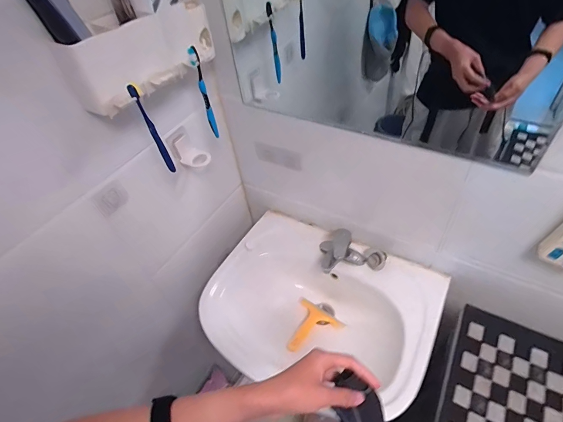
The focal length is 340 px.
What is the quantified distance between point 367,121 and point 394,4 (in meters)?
0.781

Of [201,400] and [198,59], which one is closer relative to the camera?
[201,400]

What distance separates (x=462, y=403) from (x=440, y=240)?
0.356m

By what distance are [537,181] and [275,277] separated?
2.134ft

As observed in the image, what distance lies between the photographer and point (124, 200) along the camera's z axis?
0.704 metres

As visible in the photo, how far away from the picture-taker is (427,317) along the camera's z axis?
774mm

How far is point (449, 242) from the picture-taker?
2.638 ft

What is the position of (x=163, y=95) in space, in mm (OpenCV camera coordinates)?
(-230, -226, 670)

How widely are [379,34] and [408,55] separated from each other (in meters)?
0.545

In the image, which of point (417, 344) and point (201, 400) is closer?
point (201, 400)

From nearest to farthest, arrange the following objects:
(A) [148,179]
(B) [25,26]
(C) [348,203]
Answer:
(B) [25,26], (A) [148,179], (C) [348,203]

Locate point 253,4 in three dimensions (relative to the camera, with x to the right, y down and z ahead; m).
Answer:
(-0.062, -0.466, 0.762)

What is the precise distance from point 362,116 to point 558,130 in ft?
5.693

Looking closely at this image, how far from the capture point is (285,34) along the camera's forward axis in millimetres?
937

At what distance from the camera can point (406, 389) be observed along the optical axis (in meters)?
0.675

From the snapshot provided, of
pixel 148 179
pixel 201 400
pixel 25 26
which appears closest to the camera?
pixel 201 400

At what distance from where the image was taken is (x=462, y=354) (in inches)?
26.35

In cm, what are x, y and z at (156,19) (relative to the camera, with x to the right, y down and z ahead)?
(-20.6, -31.7, 56.7)

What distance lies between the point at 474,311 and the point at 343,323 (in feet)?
1.153

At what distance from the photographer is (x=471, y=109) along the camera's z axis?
48.22 inches

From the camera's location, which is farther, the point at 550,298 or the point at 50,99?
the point at 550,298

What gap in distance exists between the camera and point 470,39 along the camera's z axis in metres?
1.159

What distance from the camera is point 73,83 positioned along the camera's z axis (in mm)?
571
